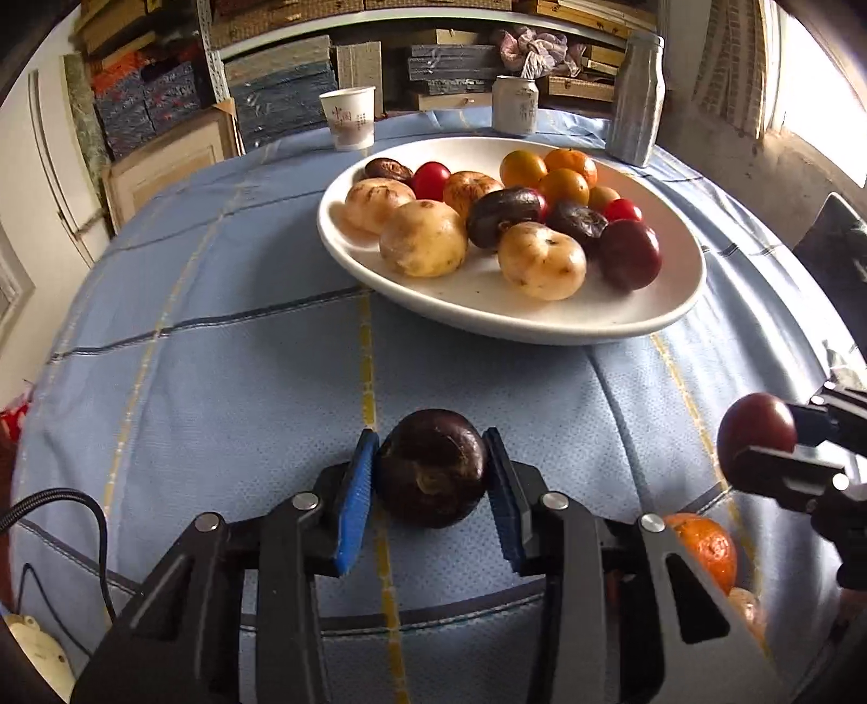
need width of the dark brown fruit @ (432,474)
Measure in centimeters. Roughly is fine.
4 centimeters or so.
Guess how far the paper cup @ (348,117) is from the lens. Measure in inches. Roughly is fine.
Roughly 13 inches.
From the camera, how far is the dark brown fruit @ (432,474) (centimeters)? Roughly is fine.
Its depth is about 10 centimeters.
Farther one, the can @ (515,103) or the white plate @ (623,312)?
The can, it's more distant.
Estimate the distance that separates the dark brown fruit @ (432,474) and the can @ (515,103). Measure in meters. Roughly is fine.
About 0.46 meters, straight-line.
